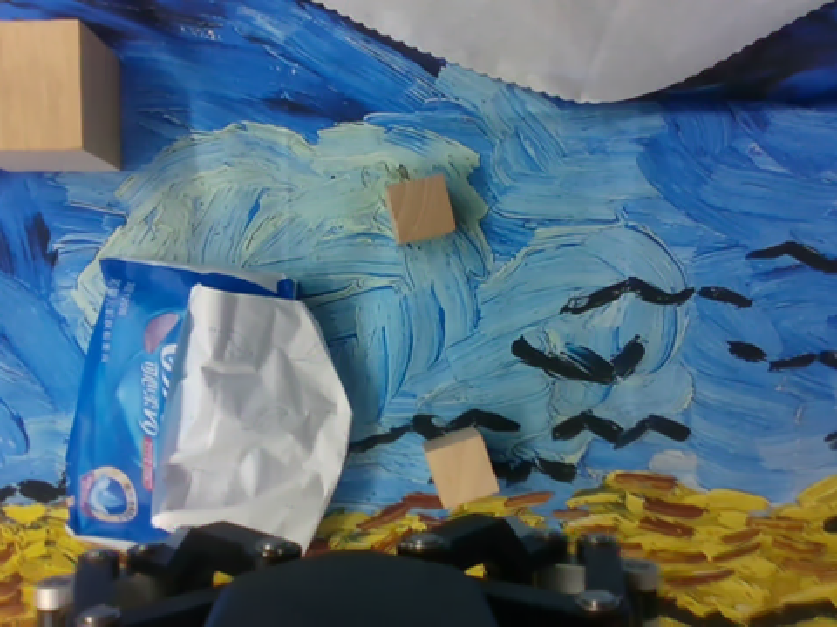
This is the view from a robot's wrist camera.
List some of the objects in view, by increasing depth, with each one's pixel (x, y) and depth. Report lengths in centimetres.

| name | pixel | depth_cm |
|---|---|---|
| blue tissue packet | [133, 345] | 37.2 |
| crumpled white paper | [257, 424] | 38.2 |
| wooden cube | [421, 209] | 39.7 |
| wooden cube | [459, 462] | 39.8 |

